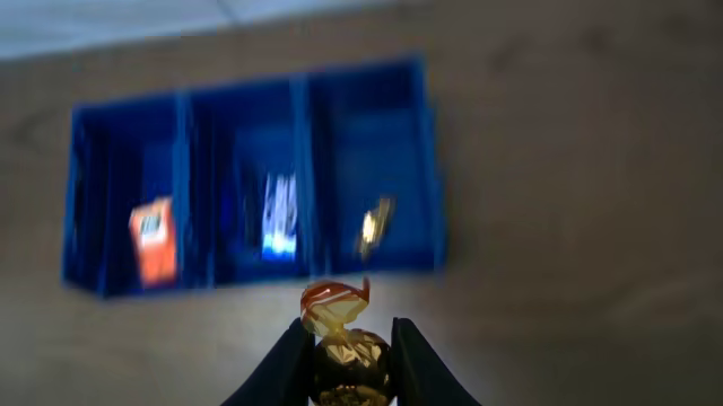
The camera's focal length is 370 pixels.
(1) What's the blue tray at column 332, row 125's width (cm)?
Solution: about 16.5 cm
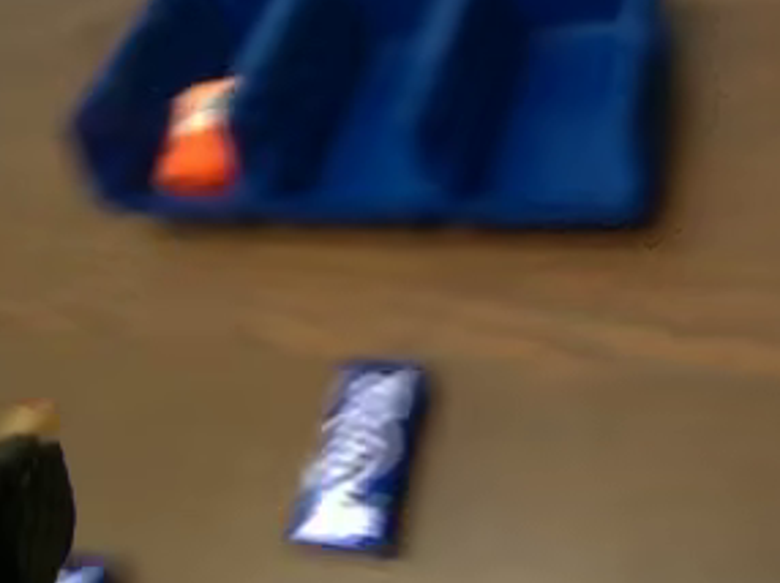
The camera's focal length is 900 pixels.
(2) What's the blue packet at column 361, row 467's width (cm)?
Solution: about 3.7 cm
